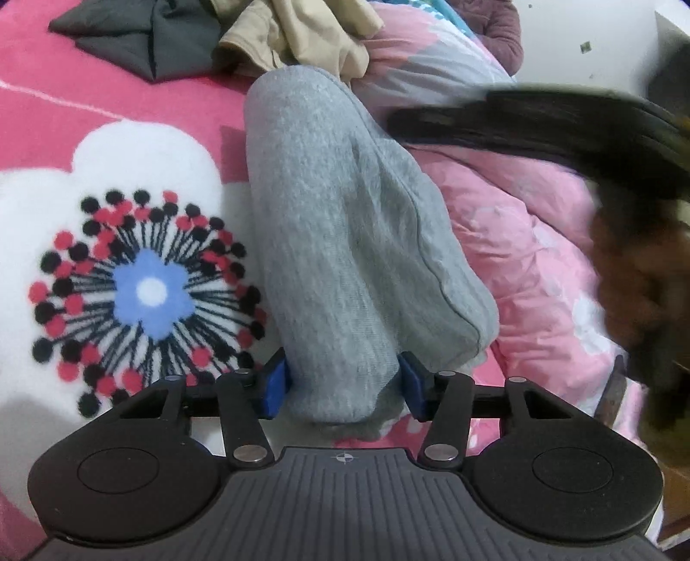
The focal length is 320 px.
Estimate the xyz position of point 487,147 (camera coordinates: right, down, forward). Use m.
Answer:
(0.061, -0.059, 0.122)

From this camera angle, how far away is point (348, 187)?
157 mm

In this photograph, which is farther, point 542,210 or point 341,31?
point 542,210

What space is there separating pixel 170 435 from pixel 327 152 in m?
0.142

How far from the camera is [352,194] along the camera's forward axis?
0.515ft

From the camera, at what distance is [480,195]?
43.1 centimetres

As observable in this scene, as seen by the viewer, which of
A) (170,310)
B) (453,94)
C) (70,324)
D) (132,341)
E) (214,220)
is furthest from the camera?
(453,94)

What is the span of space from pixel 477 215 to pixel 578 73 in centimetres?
181.3

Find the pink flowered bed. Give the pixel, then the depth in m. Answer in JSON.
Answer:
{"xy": [130, 108], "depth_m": 0.162}

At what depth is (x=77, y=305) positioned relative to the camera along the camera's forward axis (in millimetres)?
105

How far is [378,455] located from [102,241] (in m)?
0.154

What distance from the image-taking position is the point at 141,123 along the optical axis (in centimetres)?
16.6

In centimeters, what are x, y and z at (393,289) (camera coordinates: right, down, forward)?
(2.2, 0.3, 15.5)

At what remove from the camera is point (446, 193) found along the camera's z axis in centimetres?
44.7

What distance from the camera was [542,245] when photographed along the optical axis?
0.412 metres

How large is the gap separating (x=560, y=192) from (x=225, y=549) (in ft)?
1.887

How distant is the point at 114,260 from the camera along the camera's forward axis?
0.127 metres

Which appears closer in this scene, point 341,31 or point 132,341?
point 132,341
